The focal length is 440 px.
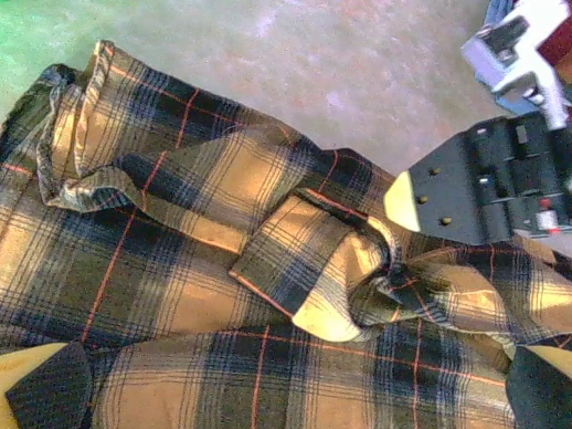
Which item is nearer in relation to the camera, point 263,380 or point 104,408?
point 104,408

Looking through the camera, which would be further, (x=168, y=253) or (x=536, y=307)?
(x=536, y=307)

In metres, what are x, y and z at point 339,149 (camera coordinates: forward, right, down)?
(0.365, 0.045, -0.055)

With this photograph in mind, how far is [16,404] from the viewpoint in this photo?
0.067m

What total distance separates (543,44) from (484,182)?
12.67 inches

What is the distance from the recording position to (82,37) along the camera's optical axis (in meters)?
0.330

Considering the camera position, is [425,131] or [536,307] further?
[425,131]

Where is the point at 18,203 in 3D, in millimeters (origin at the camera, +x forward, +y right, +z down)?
(258, -159, -6)

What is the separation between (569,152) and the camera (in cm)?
21.9

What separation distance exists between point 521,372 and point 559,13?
0.216m

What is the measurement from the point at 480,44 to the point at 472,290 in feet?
0.542

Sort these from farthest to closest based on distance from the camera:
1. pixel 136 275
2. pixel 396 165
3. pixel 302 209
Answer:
pixel 396 165
pixel 302 209
pixel 136 275

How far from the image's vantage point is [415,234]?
1.261 ft

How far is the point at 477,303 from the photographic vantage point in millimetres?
305

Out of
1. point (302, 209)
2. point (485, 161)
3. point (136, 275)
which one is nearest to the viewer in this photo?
point (485, 161)

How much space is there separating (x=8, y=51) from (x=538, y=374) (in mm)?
359

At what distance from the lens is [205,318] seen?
29.3cm

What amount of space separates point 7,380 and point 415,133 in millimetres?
430

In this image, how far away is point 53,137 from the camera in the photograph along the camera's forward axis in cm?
27.7

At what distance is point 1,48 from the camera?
0.991 feet

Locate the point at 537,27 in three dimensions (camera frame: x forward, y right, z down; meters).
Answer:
(0.230, 0.137, -0.102)

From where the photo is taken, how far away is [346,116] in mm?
413
